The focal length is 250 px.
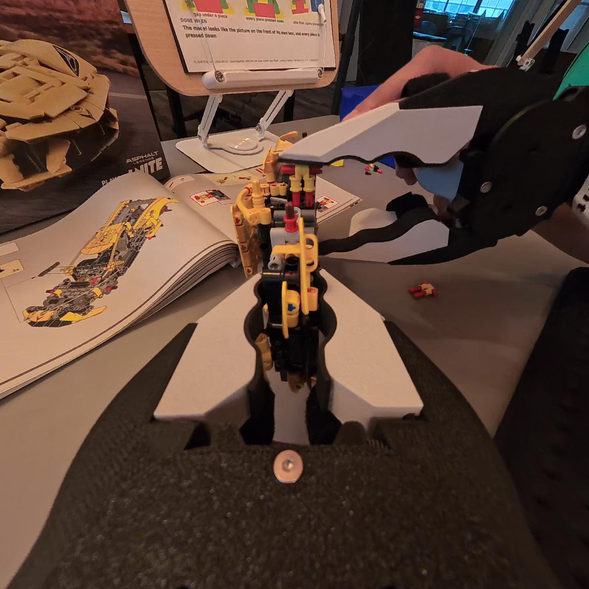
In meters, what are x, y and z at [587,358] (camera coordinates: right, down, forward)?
(0.274, 0.060, 0.231)

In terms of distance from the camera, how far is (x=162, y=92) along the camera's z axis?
2.561 metres

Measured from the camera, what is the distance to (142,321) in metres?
0.233

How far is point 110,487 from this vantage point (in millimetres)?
50

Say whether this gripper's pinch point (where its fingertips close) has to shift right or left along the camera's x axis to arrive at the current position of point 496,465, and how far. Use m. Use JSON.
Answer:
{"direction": "right", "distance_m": 0.044}

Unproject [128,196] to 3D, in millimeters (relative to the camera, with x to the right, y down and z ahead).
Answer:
(-199, -117, 295)

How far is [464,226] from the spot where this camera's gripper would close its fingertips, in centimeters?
11.5

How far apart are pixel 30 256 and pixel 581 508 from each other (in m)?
0.508

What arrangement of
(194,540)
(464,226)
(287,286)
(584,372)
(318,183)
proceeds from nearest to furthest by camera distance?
(194,540) < (287,286) < (464,226) < (584,372) < (318,183)

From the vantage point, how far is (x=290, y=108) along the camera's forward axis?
2.184 metres

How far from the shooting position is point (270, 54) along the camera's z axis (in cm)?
37.0

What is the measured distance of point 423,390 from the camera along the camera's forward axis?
69mm

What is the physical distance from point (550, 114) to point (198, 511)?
0.664 ft

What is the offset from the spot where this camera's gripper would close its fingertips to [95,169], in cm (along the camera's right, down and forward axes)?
(-25.9, -14.9, 16.9)

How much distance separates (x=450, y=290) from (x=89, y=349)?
0.380 meters

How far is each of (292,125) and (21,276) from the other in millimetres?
645

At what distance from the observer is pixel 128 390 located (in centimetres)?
6.8

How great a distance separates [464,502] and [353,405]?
27mm

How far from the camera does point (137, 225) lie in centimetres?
27.3

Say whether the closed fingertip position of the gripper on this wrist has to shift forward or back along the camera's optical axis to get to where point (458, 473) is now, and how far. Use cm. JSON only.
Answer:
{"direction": "back", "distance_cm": 10.0}

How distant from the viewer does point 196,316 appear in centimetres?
24.3

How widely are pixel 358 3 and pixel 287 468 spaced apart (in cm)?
93.1

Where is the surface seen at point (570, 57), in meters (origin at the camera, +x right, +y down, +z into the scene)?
(3.964, -3.400, 3.550)

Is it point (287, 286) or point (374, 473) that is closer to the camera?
point (374, 473)

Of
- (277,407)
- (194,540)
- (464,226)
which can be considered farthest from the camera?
(277,407)

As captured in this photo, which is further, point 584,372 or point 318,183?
point 318,183

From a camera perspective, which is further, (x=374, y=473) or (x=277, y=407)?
(x=277, y=407)
